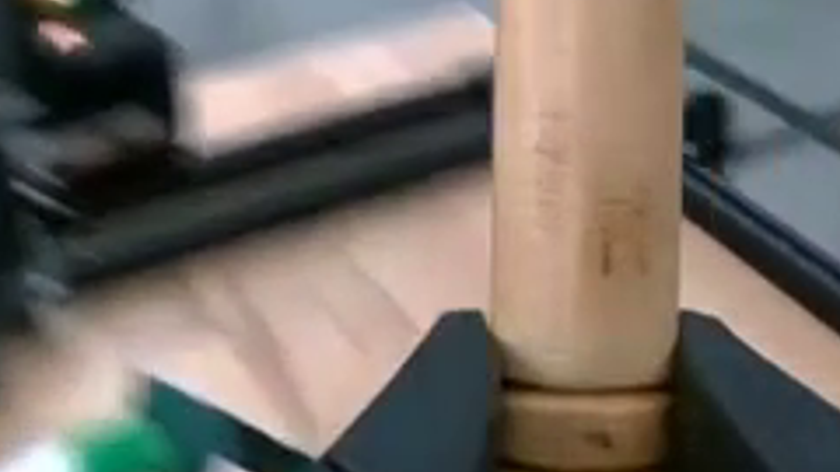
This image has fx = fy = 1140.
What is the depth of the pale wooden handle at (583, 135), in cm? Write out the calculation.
Actual span ≈ 1.6 cm
Edge pixels: (494, 134), (676, 137)
Span in the image = √((676 - 494)² + (137 - 134)²) = 182 px
Distance = focal length · actual span / span in the image = 1140 · 1.6 / 182 = 10.0 cm
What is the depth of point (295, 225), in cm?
59.6
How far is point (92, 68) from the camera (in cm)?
35.1
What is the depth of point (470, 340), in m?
0.098
